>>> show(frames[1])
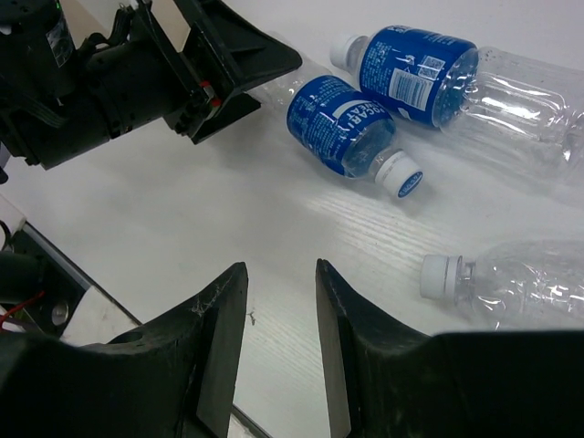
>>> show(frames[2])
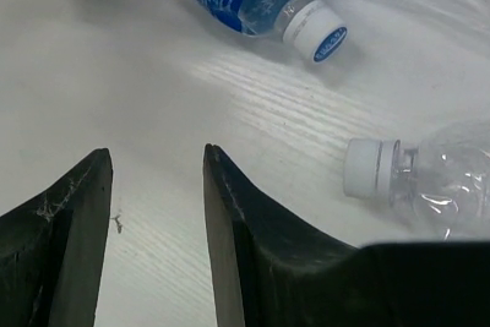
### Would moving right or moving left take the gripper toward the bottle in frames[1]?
right

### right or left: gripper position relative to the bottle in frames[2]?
left

